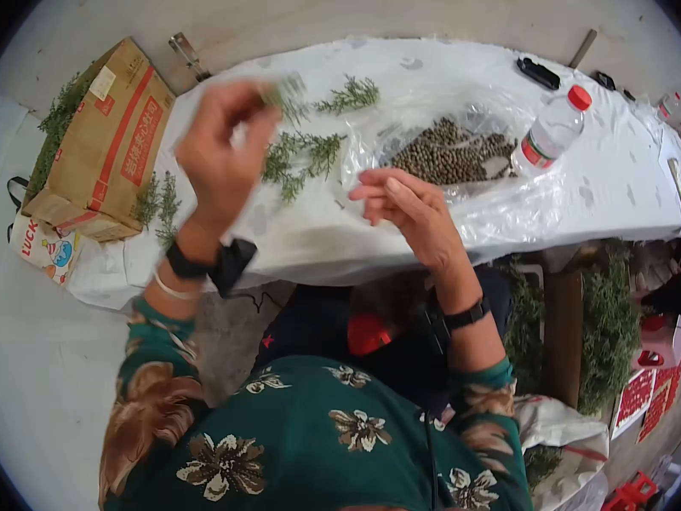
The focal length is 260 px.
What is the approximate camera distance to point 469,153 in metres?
0.382

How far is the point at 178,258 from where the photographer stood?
225mm

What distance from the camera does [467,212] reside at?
1.181 feet

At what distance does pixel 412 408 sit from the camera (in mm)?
278

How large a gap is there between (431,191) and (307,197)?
21.4cm

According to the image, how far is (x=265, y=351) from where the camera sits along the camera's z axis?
0.533 metres

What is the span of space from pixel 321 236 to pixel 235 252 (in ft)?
0.509

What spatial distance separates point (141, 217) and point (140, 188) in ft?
0.214

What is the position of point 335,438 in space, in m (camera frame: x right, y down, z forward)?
(-0.006, 0.166, 0.194)

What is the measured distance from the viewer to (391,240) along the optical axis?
1.247 feet

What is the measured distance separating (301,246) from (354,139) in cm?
18.6

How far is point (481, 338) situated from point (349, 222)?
249 millimetres

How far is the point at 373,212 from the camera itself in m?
0.299

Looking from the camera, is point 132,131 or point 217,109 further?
point 132,131

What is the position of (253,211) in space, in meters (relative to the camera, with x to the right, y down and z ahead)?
(-0.146, -0.074, 0.418)

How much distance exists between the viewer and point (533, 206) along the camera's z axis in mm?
350

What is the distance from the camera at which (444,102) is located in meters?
0.397

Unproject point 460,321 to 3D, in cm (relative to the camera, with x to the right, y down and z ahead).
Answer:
(14.7, 8.1, 29.1)

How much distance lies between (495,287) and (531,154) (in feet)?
0.728
